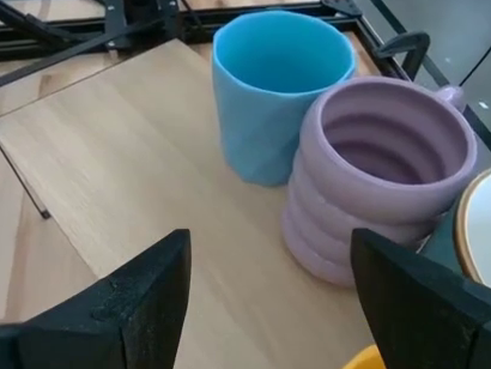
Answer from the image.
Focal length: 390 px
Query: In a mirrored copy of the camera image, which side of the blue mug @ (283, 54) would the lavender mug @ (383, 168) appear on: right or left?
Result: left
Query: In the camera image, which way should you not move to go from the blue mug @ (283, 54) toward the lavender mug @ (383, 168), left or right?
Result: left
